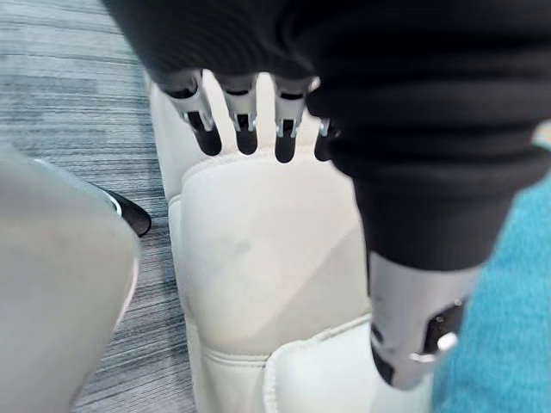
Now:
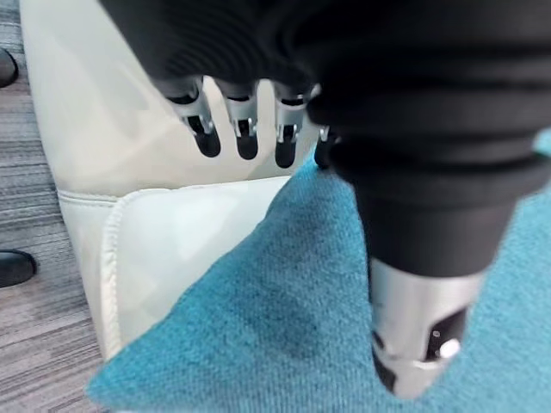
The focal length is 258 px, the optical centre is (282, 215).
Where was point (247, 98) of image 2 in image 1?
on the gripper
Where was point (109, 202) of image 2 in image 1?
[259, 362]
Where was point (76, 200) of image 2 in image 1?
[228, 362]
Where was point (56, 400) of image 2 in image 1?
out of view
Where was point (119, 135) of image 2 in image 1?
[267, 301]
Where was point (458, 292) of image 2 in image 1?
on the gripper
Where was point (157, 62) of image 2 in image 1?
on the gripper
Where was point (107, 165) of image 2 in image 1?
[258, 328]
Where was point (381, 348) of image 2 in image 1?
on the gripper
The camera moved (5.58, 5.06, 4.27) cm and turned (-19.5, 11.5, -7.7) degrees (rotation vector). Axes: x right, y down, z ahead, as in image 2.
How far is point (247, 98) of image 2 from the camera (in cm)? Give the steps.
Same point in image 1: it moves with the camera, so can't triangulate
Depth by eye ≈ 11.8 cm
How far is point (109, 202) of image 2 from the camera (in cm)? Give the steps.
Same point in image 1: (259, 362)
Lens distortion: small
Without the rotation = (259, 362) rotated by (19.5, -11.5, 7.7) degrees = (198, 258)
Parallax in x = 198 - 109 = 89 px
Pixels from centre = 198 - 282 = -84 px
Depth = (focal length × move right - pixels from centre × move ahead) / parallax = (258 × 5.58 - (-84) × 4.27) / 89 = (1439.64 - (-358.68)) / 89 = 1798.32 / 89 = 20.2 cm
